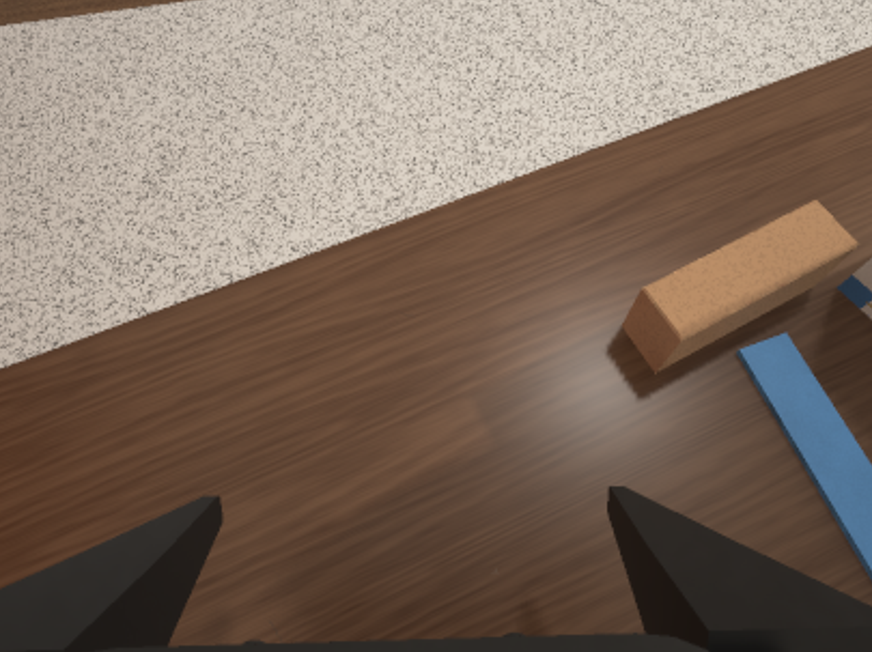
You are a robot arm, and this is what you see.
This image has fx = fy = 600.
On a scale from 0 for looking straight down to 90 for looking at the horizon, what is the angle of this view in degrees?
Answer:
24 deg
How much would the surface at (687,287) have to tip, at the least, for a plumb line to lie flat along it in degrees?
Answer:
90 deg
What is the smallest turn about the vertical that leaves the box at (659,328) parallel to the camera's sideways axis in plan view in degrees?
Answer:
27 deg
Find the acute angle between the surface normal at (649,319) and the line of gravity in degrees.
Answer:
89 deg
